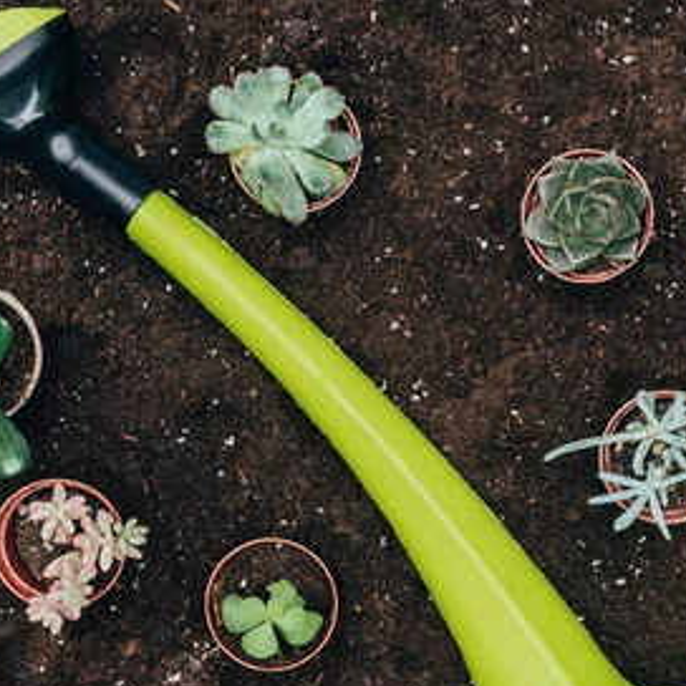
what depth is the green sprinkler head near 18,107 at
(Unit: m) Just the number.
0.705
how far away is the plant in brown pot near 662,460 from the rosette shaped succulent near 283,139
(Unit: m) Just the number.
0.205
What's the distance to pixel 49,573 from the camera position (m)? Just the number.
0.716
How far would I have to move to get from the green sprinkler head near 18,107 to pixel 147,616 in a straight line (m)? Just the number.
0.224
